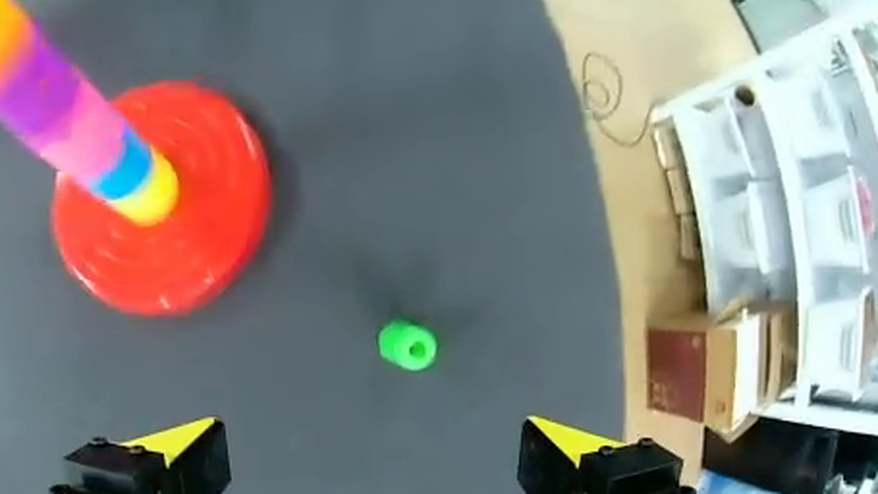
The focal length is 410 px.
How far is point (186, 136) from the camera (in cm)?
24.6
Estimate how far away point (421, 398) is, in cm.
29.3
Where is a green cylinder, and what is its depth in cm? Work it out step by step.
Position in the image: (410, 344)
Endpoints: (400, 368), (415, 322)
Span in the image = √((415 - 400)² + (368 - 322)²) = 48 px
Physical span ≈ 2.9 cm
Distance = focal length · physical span / span in the image = 410 · 2.9 / 48 = 24.8 cm
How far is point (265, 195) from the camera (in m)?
0.267
